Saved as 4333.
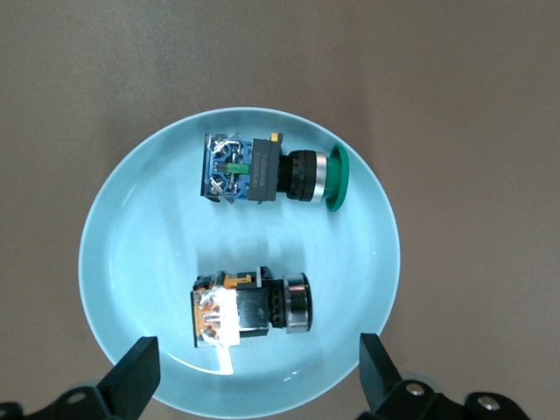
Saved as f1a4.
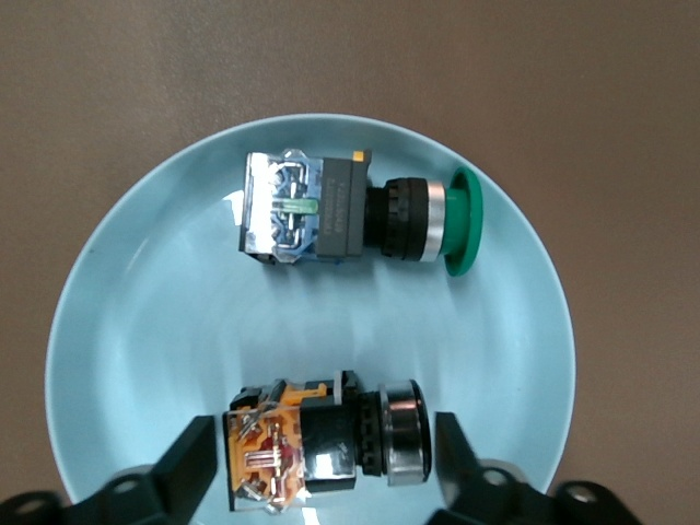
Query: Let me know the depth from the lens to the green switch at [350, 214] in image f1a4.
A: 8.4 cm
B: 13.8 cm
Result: B
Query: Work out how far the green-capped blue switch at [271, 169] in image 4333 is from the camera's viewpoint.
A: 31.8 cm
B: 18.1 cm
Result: B
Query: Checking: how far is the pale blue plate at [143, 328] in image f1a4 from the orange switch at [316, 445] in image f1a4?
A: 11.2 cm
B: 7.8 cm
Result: B
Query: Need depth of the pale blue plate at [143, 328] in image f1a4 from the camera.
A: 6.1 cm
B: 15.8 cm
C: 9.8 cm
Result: B
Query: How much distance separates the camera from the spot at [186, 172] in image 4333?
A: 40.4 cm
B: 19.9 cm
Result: B
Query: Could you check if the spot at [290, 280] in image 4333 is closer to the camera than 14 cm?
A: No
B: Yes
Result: A
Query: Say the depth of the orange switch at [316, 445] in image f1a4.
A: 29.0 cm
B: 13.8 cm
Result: B
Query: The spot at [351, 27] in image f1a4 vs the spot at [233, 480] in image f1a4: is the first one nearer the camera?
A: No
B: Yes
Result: A
